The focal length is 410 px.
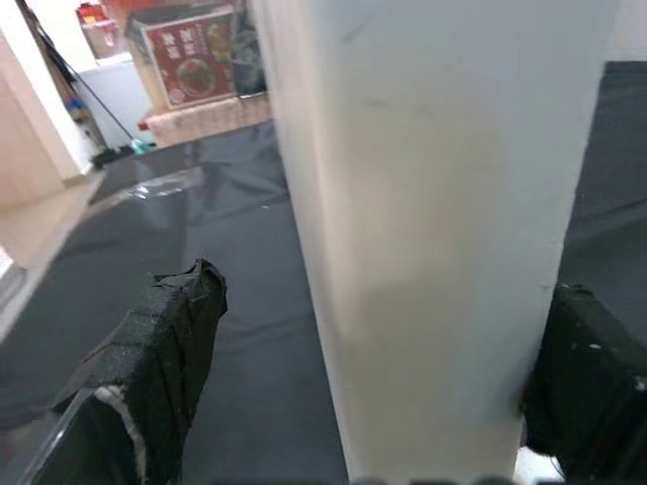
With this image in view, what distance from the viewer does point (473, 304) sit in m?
0.068

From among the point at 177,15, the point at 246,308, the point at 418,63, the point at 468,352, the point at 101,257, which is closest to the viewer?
the point at 418,63

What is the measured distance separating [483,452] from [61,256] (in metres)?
0.450

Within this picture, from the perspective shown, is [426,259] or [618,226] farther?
[618,226]

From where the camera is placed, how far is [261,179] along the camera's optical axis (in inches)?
19.21

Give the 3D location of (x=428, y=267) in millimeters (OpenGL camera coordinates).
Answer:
(16, -4, -64)

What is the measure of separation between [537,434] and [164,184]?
53.8cm

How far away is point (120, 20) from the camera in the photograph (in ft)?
3.119

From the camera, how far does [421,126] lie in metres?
0.053

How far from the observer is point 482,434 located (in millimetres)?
84

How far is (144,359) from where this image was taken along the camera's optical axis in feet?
0.209

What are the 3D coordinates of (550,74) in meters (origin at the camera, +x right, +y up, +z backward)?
(0.028, 0.021, -0.051)

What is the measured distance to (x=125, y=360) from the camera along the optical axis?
2.48 inches

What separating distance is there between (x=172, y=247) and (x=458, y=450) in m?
0.346

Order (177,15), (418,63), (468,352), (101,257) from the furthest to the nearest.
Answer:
(177,15) > (101,257) > (468,352) > (418,63)

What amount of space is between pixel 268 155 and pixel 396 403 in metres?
0.513

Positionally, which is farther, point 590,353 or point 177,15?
point 177,15

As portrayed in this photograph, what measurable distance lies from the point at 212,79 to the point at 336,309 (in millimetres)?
1088

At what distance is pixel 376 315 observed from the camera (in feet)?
0.232

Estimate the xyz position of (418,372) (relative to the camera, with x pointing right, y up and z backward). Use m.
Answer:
(0.017, -0.024, -0.076)

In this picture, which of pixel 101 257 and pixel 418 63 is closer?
pixel 418 63

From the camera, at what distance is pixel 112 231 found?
1.445 ft

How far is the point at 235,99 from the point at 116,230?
69.2 cm
